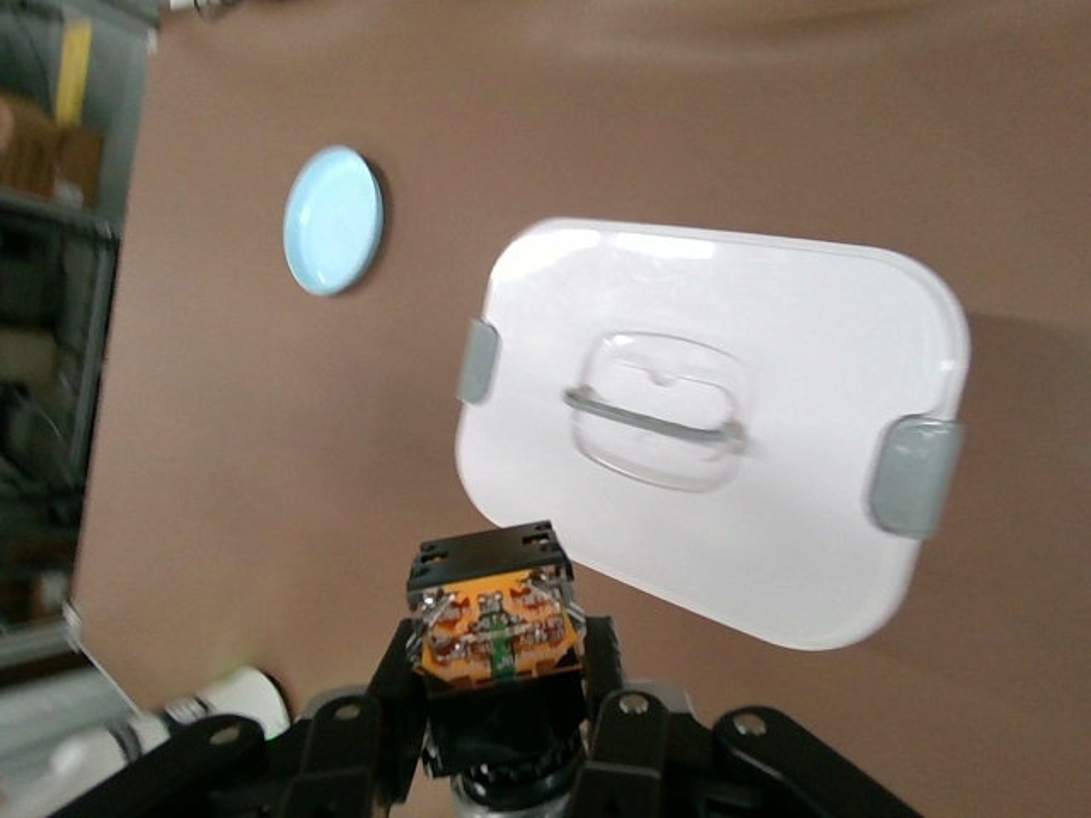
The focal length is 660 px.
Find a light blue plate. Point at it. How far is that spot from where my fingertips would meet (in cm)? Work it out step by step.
Where the fingertips would meet: at (506, 651), depth: about 16.4 cm
Light blue plate: at (334, 200), depth: about 85.8 cm
Forward = object depth - fingertip depth = 85.8 - 16.4 = 69.4 cm
Right of the fingertips: about -26.9 cm
Down from the fingertips: about -33.6 cm
Straight-line distance = sqrt(forward^2 + right^2 + down^2) = sqrt(69.4^2 + (-26.9)^2 + (-33.6)^2) = 81.7 cm
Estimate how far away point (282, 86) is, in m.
0.952
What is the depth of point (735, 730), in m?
0.106
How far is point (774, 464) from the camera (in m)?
0.392
